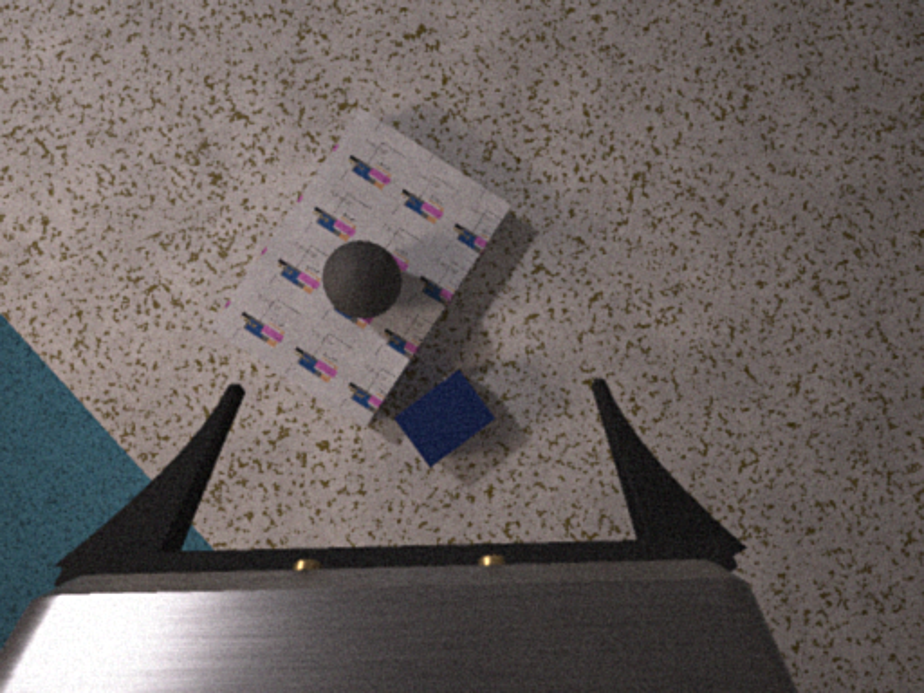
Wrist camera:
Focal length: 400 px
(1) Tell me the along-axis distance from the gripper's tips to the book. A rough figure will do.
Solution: 228 mm
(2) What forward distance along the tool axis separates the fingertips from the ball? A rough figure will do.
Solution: 140 mm
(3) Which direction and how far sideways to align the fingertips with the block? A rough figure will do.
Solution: 2 mm to the right
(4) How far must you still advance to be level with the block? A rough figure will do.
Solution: 97 mm
